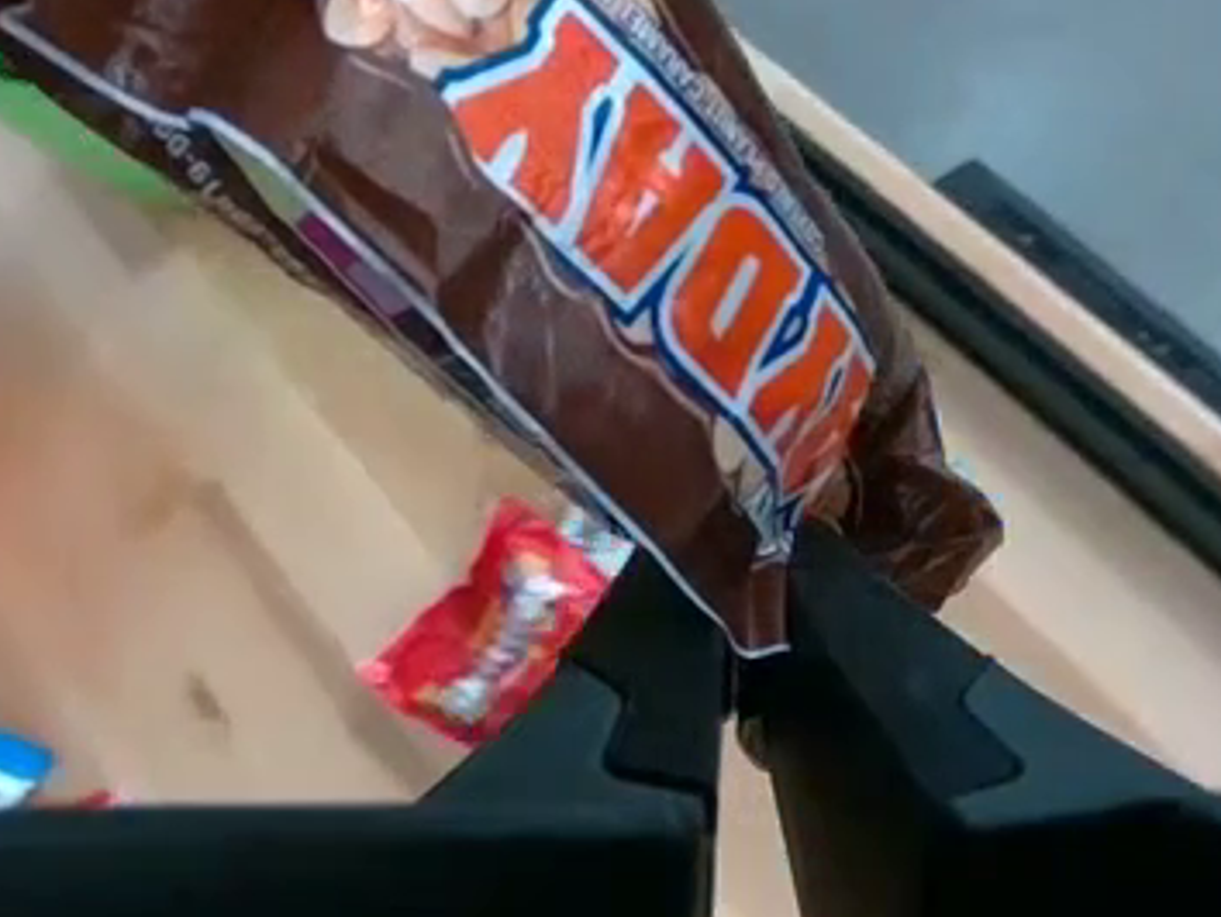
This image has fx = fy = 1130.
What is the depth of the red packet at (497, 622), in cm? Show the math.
Real size ≈ 7.6 cm
Edge pixels: (417, 718), (568, 538)
Apparent size = √((568 − 417)² + (718 − 538)²) = 235 px
Depth = focal length × real size ÷ apparent size = 1130 × 7.6 ÷ 235 = 36.5 cm
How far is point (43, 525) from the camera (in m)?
0.426
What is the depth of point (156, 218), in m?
0.472
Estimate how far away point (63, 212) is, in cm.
48.2
